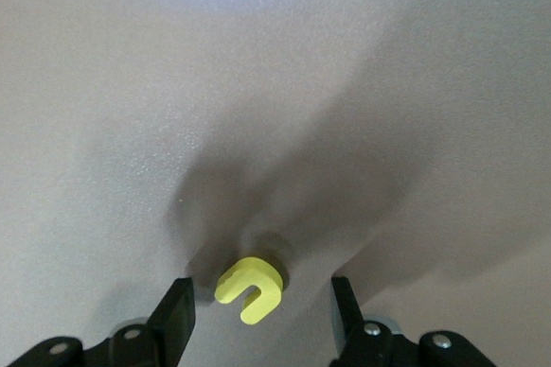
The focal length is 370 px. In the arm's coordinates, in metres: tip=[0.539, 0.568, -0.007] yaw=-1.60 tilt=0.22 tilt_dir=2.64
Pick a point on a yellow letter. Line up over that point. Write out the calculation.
Yellow letter: pixel (249, 288)
Going straight down, the gripper lands at: (261, 291)
Error right in the image ≈ -0.004 m
Error up in the image ≈ 0.006 m
Image right, in the arm's axes = (cos(yaw), sin(yaw)) = (cos(-1.60), sin(-1.60)) = (-0.029, -1.000)
Image up, in the arm's axes = (-sin(yaw), cos(yaw)) = (1.000, -0.029)
Move = error right × image right + error up × image up = -0.004 × (-0.029, -1.000) + 0.006 × (1.000, -0.029) = (0.006, 0.004) m
Target = tip + move = (0.539, 0.568) + (0.006, 0.004) = (0.545, 0.572) m
Length of the move = √(0.006² + 0.004²) = 0.007 m
Already lined up (within 0.02 m)? 0.007 < 0.02, so yes
